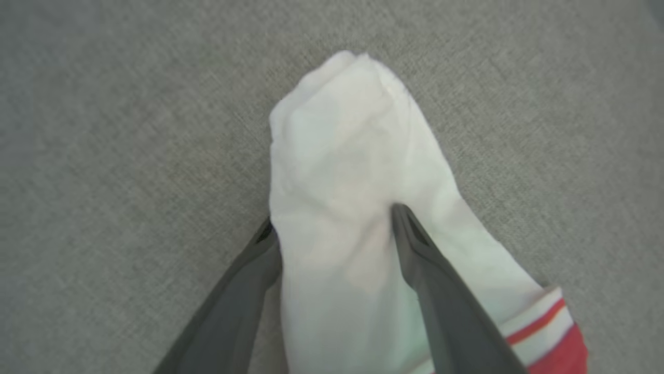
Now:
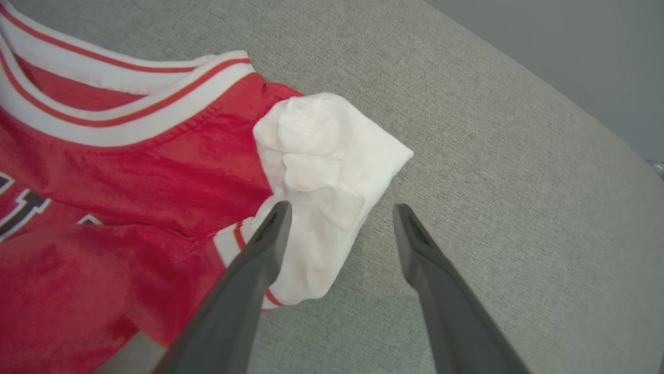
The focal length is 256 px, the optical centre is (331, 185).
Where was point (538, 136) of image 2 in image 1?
out of view
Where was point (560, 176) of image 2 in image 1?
out of view
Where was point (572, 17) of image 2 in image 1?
out of view
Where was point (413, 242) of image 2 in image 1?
on the gripper
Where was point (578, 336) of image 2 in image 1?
out of view
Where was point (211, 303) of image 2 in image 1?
on the gripper
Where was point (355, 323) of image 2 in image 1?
out of view
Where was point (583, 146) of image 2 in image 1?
out of view
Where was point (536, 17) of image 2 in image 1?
out of view
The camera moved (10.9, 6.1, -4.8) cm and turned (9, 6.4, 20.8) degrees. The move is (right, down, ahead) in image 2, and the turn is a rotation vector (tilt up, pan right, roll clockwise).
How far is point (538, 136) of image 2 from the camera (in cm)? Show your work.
Match in image 1: out of view, so can't triangulate
Estimated depth: about 19.9 cm
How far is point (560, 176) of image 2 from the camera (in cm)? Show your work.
Match in image 1: out of view, so can't triangulate
Estimated depth: about 19.7 cm
